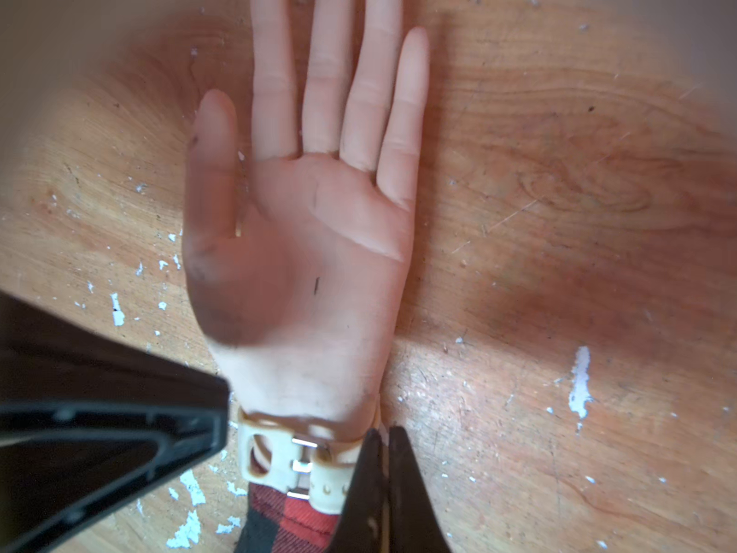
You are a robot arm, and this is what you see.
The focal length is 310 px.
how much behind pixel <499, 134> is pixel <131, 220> 2.7 in
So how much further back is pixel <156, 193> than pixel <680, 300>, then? 2.9 in
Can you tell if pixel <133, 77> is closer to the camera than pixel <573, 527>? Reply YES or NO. NO
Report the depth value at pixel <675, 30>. 3.9 in
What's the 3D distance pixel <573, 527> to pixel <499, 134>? 6.3 in
